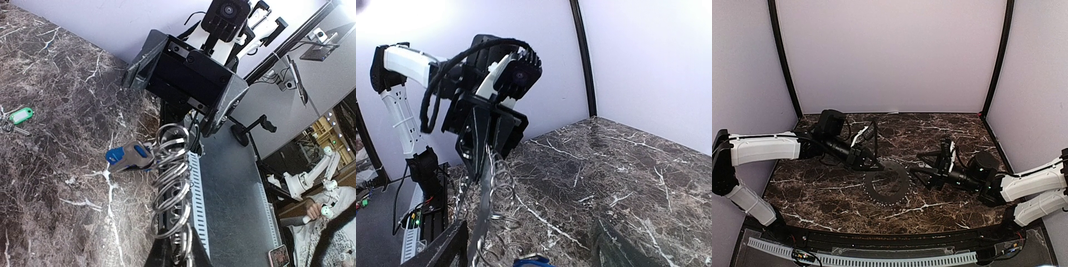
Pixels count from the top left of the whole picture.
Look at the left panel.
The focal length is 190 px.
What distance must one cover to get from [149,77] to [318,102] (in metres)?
1.362

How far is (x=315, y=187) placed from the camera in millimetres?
807

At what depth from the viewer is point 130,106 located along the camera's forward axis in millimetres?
472

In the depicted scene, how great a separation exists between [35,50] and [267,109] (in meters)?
1.193

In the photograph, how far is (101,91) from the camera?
43.3 centimetres

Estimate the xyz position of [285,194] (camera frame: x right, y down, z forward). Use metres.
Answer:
(0.529, 0.284, 0.770)

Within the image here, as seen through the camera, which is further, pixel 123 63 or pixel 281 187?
pixel 281 187

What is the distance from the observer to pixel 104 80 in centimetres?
46.5

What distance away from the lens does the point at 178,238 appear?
71 millimetres

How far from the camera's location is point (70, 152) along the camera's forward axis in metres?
0.297

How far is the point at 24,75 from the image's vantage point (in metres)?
0.305

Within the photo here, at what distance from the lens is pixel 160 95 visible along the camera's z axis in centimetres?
21.5

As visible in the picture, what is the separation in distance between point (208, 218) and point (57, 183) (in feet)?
1.070

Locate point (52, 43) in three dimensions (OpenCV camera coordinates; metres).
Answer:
(-0.333, -0.252, 0.412)

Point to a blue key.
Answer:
(128, 156)

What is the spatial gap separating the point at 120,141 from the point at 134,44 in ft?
1.344

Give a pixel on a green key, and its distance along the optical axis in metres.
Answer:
[19,115], 0.257 metres

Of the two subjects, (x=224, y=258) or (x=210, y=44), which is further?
(x=224, y=258)
